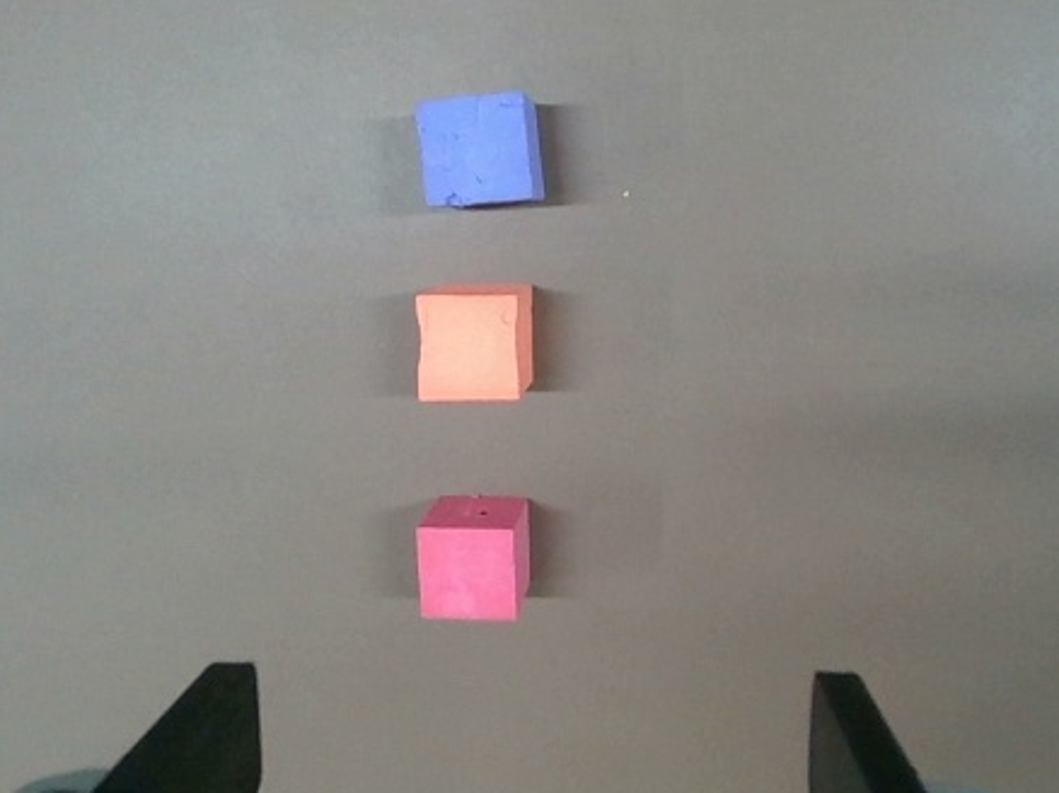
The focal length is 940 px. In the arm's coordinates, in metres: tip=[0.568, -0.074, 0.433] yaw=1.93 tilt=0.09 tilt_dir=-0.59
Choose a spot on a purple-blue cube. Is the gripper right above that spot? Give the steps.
Purple-blue cube: at (477, 151)
Going straight down, the gripper lands at: (627, 373)
Error right in the picture ≈ -0.080 m
Error up in the picture ≈ 0.135 m
Picture right, in the arm's axes = (cos(yaw), sin(yaw)) = (cos(1.93), sin(1.93)) = (-0.352, 0.936)
Picture up, in the arm's axes = (-sin(yaw), cos(yaw)) = (-0.936, -0.352)
Move = error right × picture right + error up × picture up = -0.080 × (-0.352, 0.936) + 0.135 × (-0.936, -0.352) = (-0.098, -0.122) m
Goal = tip + move = (0.568, -0.074) + (-0.098, -0.122) = (0.470, -0.196) m
Length of the move = √((-0.098)² + (-0.122)²) = 0.156 m
Lined up (within 0.02 m)? 0.156 ≥ 0.02, so no
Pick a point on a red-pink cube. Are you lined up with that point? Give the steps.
Red-pink cube: at (472, 559)
Going straight down, the gripper lands at: (627, 373)
Error right in the picture ≈ -0.093 m
Error up in the picture ≈ -0.105 m
Picture right, in the arm's axes = (cos(yaw), sin(yaw)) = (cos(1.93), sin(1.93)) = (-0.352, 0.936)
Picture up, in the arm's axes = (-sin(yaw), cos(yaw)) = (-0.936, -0.352)
Move = error right × picture right + error up × picture up = -0.093 × (-0.352, 0.936) + (-0.105) × (-0.936, -0.352) = (0.131, -0.050) m
Goal = tip + move = (0.568, -0.074) + (0.131, -0.050) = (0.699, -0.124) m
Length of the move = √(0.131² + (-0.050)²) = 0.140 m
Lined up (within 0.02 m)? 0.140 ≥ 0.02, so no
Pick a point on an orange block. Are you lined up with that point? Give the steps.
Orange block: at (472, 344)
Going straight down, the gripper lands at: (627, 373)
Error right in the picture ≈ -0.087 m
Error up in the picture ≈ 0.026 m
Picture right, in the arm's axes = (cos(yaw), sin(yaw)) = (cos(1.93), sin(1.93)) = (-0.352, 0.936)
Picture up, in the arm's axes = (-sin(yaw), cos(yaw)) = (-0.936, -0.352)
Move = error right × picture right + error up × picture up = -0.087 × (-0.352, 0.936) + 0.026 × (-0.936, -0.352) = (0.006, -0.091) m
Goal = tip + move = (0.568, -0.074) + (0.006, -0.091) = (0.574, -0.165) m
Length of the move = √(0.006² + (-0.091)²) = 0.091 m
Lined up (within 0.02 m)? 0.091 ≥ 0.02, so no
